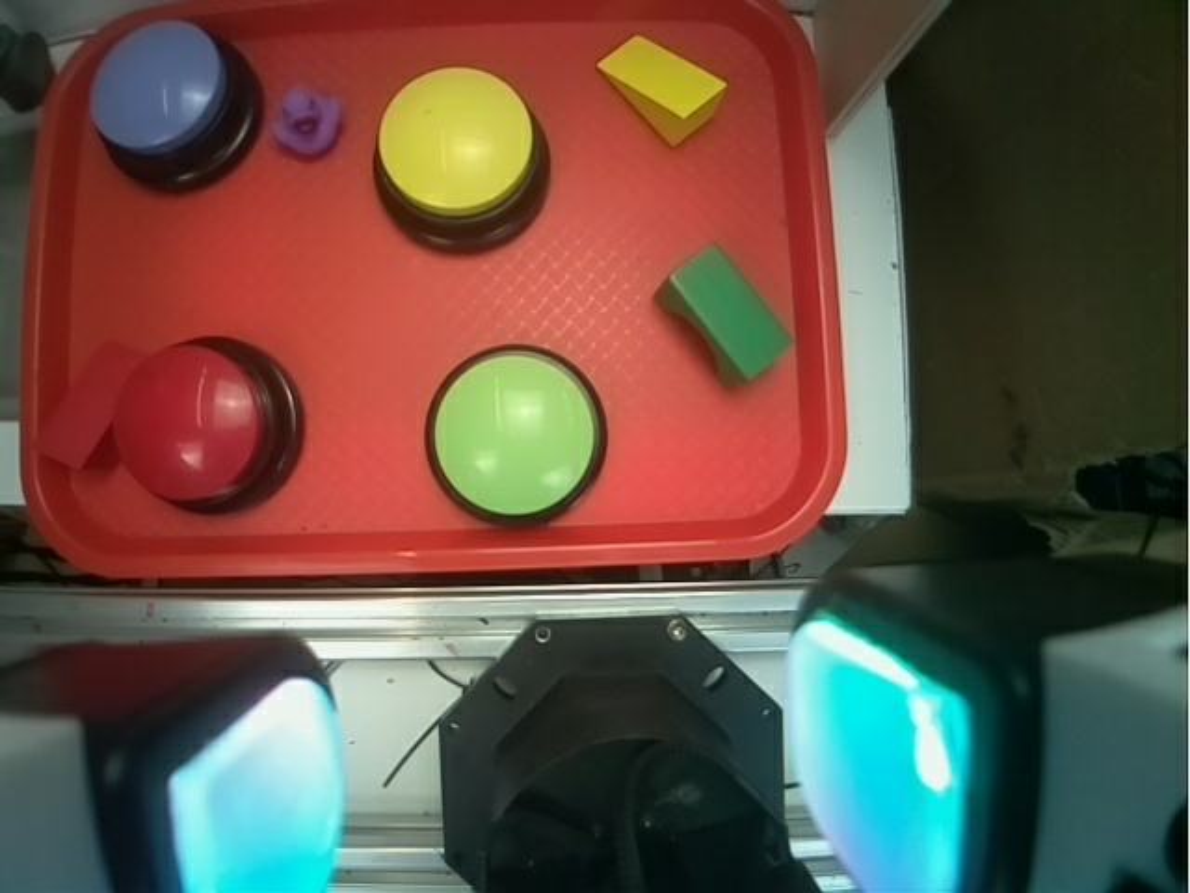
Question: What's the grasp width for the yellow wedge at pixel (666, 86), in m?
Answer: around 0.04 m

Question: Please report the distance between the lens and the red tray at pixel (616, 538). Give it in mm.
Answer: around 307 mm

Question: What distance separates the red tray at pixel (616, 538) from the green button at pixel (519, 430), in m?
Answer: around 0.07 m

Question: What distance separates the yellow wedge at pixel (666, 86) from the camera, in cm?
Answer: around 32 cm

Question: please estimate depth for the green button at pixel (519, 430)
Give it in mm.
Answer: around 280 mm

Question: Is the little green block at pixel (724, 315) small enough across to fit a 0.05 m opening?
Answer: yes

